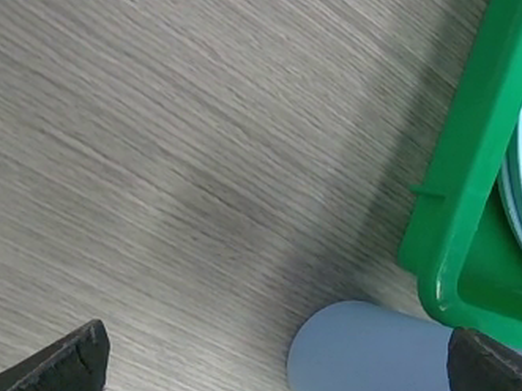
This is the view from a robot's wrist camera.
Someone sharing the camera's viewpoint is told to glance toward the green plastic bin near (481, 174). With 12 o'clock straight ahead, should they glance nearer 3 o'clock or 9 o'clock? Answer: 3 o'clock.
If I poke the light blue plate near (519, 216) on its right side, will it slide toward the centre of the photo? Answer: Yes.
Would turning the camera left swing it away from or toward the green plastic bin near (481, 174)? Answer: Away from.
